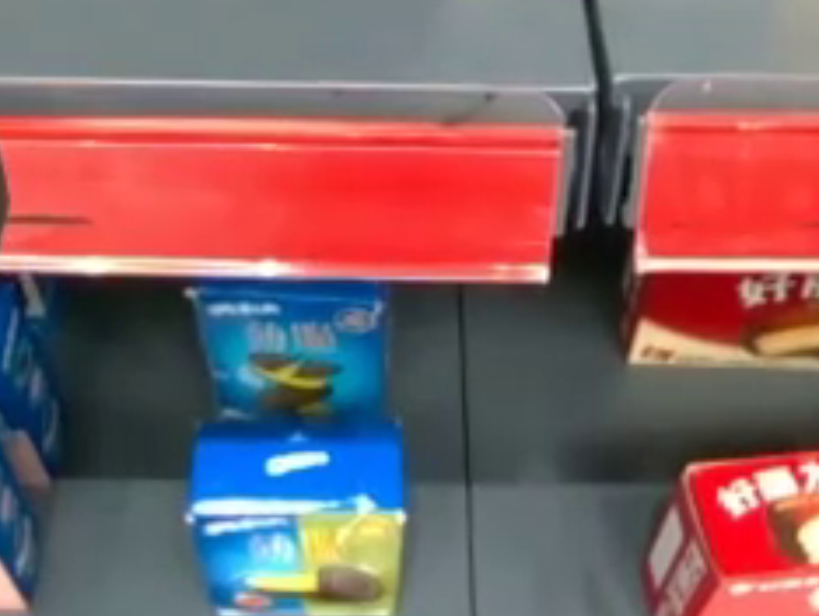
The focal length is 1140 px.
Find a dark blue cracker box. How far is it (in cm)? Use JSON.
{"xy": [292, 488], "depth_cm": 51.0}
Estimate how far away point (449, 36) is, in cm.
27.7
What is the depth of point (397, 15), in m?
0.282
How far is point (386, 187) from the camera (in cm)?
26.8
